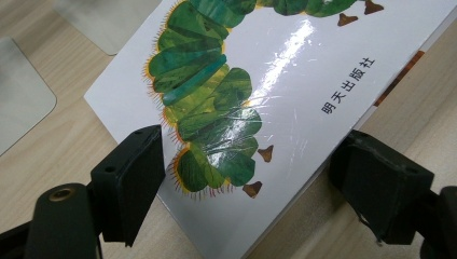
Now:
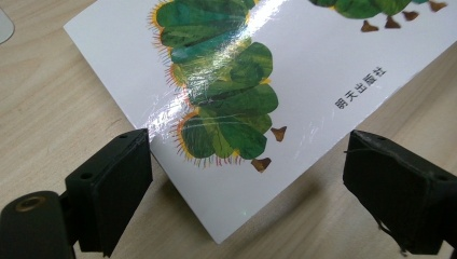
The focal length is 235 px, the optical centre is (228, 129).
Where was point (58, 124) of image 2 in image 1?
[84, 173]
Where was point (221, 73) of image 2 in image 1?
[205, 106]
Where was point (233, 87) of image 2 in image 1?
[217, 117]
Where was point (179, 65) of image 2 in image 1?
[170, 107]
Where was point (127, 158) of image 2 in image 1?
on the gripper
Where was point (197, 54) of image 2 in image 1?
[184, 93]
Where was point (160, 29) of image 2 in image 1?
[152, 79]
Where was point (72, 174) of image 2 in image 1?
on the gripper
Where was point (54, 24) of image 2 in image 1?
[82, 90]
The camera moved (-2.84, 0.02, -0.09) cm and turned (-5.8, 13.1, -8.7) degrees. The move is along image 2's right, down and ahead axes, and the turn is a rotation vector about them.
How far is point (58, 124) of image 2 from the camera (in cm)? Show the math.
Match in image 1: (84, 173)
Lens distortion: small
With the camera's turn undone = (84, 173) rotated by (5.8, -13.1, 8.7) degrees = (-6, 124)
Shift in x = -6 - 58 = -64 px
Pixels from centre = -6 - 228 = -234 px
Depth = (focal length * move right - pixels from centre * move ahead) / shift = (235 * (-2.84) - (-234) * (-0.09)) / (-64) = (-667.4 - 21.06) / (-64) = -688.46 / (-64) = 10.8 cm
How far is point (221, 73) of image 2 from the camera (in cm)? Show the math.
Match in image 1: (205, 106)
Lens distortion: small
With the camera's turn undone = (205, 106) rotated by (5.8, -13.1, 8.7) degrees = (154, 72)
Shift in x = 154 - 221 = -67 px
Pixels from centre = 154 - 228 = -74 px
Depth = (focal length * move right - pixels from centre * move ahead) / shift = (235 * (-2.84) - (-74) * (-0.09)) / (-67) = (-667.4 - 6.66) / (-67) = -674.06 / (-67) = 10.1 cm
